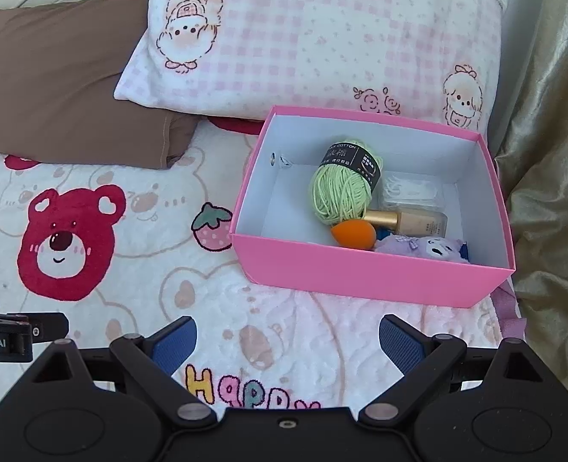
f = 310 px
**Question:** So how much further back is the brown pillow near (65, 85) than the purple plush near (431, 249), then? No need to be exact. Answer in a sentence.
**Answer:** My estimate is 0.14 meters.

**Question:** In this picture, how far from the camera is the pink box near (359, 277)? No need to be exact. Tell me briefly.
**Answer:** 0.31 meters from the camera.

**Question:** So how far away from us is the orange sponge near (352, 234) in this picture? No need to be exact. Tell me briefly.
**Answer:** Estimated at 0.36 meters.

**Question:** Is the gap between the camera and point (136, 2) smaller than 0.2 meters? Return a boolean.
**Answer:** False

**Question:** What's farther from the viewpoint: the pink checked pillow near (312, 33) or point (256, 359)? Answer in a sentence.
**Answer:** The pink checked pillow near (312, 33) lies farther out.

**Question:** the depth at point (135, 343)? No need to be exact. Tell me briefly.
**Answer:** 0.09 meters from the camera.

**Question:** What depth would a depth sensor at the camera report for the green yarn ball near (344, 189)? No need to be exact. Tell me briefly.
**Answer:** Depth: 0.36 meters.

**Question:** Depth reading at the foundation bottle near (414, 221)? No need to be exact. Tell me briefly.
**Answer:** 0.37 meters.

